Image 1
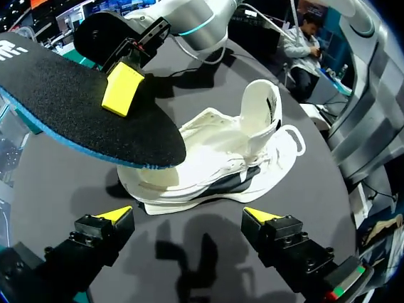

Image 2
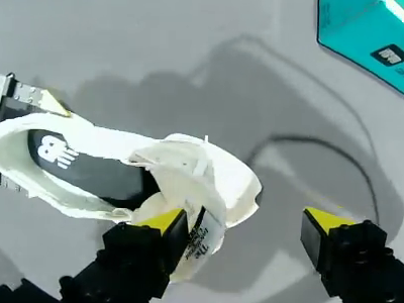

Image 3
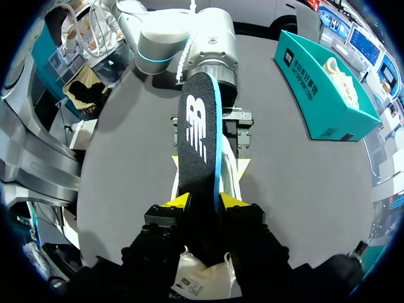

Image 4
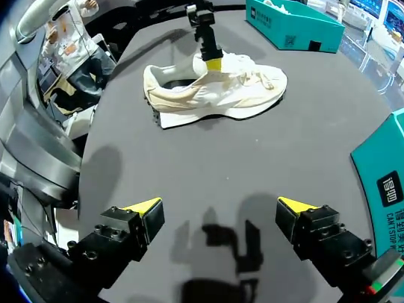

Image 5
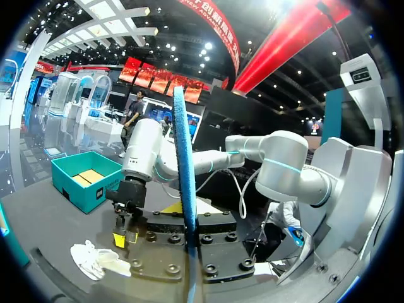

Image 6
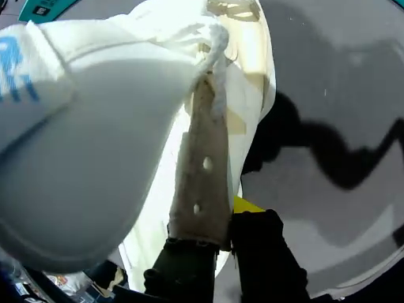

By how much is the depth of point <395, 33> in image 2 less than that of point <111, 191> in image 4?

4.6in

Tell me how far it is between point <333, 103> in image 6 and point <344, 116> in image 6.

0.7in

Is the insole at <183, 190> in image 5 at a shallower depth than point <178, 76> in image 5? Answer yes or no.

yes

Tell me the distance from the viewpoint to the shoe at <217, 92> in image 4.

10.0in

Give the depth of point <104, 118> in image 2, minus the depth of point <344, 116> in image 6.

5.1in

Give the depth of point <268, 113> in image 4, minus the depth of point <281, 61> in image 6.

6.8in

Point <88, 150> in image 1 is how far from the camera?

2.5in

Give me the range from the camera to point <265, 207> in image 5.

109.1in

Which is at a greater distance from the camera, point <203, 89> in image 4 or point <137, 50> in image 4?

point <137, 50> in image 4

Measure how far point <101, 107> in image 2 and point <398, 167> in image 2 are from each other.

21.0in

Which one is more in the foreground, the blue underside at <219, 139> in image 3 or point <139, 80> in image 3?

the blue underside at <219, 139> in image 3

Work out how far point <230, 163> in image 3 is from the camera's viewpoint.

6.2in

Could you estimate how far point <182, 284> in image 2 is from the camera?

10.4in

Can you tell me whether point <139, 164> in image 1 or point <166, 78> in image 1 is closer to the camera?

point <139, 164> in image 1

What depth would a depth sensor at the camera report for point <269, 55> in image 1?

84.6in

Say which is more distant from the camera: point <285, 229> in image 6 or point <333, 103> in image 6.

point <285, 229> in image 6

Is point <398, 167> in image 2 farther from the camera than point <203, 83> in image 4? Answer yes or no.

yes

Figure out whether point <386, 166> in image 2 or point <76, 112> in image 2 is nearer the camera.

point <76, 112> in image 2

